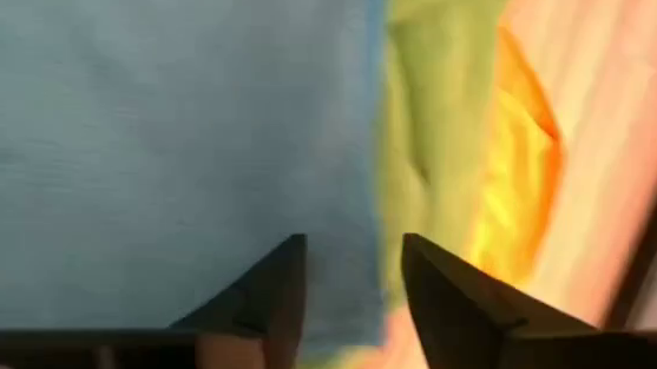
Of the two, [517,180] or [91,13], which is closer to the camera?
[91,13]

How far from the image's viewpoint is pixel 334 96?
11.6cm

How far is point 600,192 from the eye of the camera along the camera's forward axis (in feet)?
0.98

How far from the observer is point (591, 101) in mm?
268

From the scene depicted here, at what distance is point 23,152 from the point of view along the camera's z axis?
0.10 meters

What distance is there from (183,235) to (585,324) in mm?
108

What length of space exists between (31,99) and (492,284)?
123 mm

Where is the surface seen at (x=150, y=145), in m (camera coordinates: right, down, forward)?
(-0.054, -0.012, 0.116)

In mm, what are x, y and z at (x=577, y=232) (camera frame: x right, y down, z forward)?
(196, 38, 301)

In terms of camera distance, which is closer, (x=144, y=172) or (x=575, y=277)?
(x=144, y=172)

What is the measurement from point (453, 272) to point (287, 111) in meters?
0.07

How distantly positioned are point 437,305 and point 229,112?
0.09 m

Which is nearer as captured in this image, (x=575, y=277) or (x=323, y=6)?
(x=323, y=6)

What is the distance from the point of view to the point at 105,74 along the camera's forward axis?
0.11 meters

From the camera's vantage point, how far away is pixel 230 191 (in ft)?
0.43

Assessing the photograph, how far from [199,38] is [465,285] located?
10.3 centimetres

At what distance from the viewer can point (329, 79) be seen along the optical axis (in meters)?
0.11

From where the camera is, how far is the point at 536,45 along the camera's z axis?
0.23 meters

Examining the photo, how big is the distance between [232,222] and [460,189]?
3.60 inches

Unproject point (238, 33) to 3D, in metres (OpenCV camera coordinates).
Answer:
(-0.028, -0.048, 0.121)

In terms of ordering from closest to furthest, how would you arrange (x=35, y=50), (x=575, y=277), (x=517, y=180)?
(x=35, y=50) → (x=517, y=180) → (x=575, y=277)

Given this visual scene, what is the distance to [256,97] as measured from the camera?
11.3 cm

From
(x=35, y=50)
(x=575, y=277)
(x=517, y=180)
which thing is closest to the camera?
(x=35, y=50)
